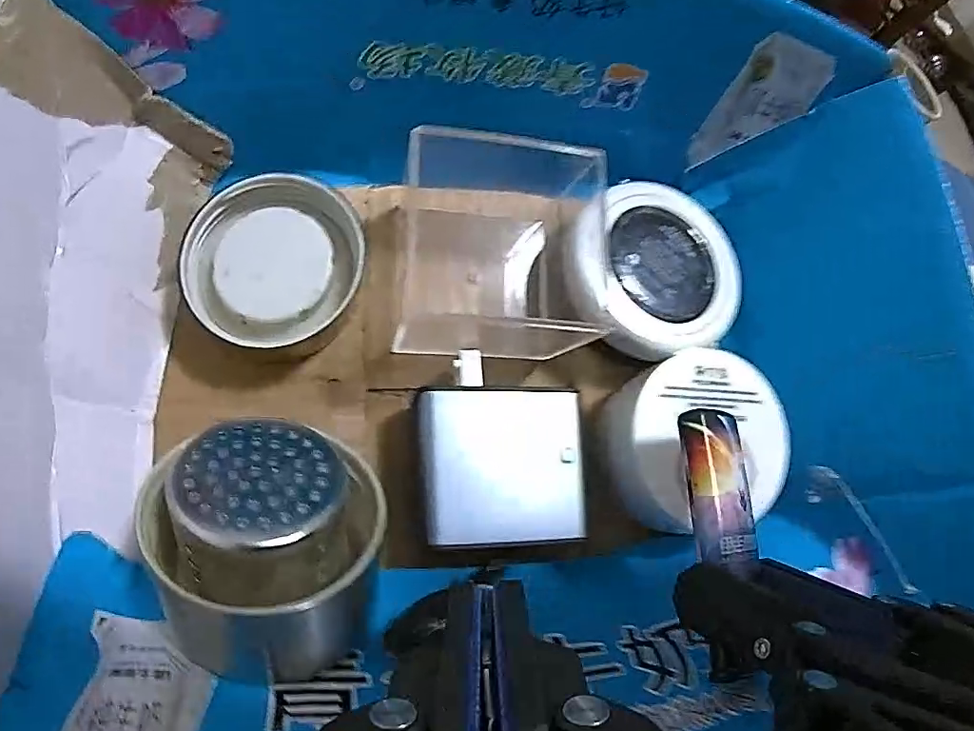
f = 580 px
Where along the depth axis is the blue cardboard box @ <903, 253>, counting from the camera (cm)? about 17.1 centimeters
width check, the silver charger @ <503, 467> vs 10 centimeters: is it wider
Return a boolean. false
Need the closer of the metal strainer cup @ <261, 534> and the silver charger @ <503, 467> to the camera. the metal strainer cup
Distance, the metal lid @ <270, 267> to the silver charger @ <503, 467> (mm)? about 103 millimeters
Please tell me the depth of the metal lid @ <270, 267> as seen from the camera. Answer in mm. about 180 millimeters
